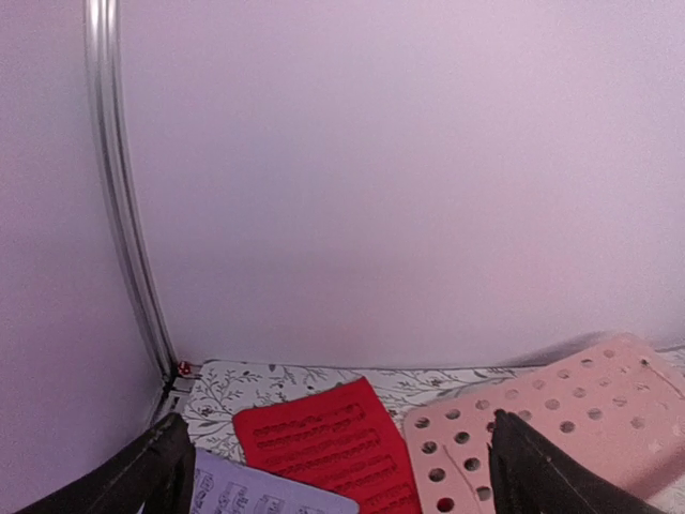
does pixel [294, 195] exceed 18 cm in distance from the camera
yep
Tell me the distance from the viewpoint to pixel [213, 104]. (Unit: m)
The camera sees pixel [213, 104] at a depth of 0.38 m.
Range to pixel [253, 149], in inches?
Seen from the camera, pixel [253, 149] lies at a depth of 16 in.
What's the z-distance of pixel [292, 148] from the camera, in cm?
From the lens, pixel [292, 148] is about 40 cm away.
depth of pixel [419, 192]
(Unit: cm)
In camera coordinates, pixel [419, 192] has a depth of 42 cm.
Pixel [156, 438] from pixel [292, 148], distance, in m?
Pixel [292, 148] lies at a distance from pixel [156, 438] of about 0.37 m.
